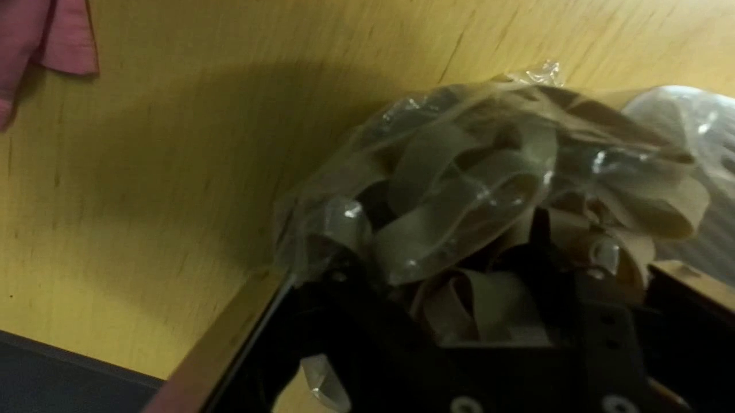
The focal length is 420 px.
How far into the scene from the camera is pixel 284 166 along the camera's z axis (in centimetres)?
26.4

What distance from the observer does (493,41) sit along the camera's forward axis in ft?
0.724

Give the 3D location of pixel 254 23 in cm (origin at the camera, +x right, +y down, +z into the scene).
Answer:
(-6.1, -9.9, 22.7)

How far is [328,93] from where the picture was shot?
24.1 centimetres

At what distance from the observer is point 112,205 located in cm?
28.7

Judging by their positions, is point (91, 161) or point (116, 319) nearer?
point (91, 161)

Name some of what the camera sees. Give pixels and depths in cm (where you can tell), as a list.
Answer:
- rubber bands (422, 229)
- pink cloth (66, 42): 23.4 cm

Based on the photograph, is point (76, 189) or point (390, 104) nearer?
point (390, 104)

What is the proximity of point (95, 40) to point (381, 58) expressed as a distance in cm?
16.2

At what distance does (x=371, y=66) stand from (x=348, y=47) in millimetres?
16

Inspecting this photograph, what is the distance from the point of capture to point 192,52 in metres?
0.236

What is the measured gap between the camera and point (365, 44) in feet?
0.745

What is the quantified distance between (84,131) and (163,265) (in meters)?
0.104

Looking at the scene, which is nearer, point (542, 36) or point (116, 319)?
point (542, 36)

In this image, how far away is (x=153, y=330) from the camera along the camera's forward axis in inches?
13.34

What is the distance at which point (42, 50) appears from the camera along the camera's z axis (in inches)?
9.29

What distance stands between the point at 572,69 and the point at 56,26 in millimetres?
279

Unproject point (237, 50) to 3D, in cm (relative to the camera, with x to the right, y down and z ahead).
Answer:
(-7.2, -8.7, 23.4)
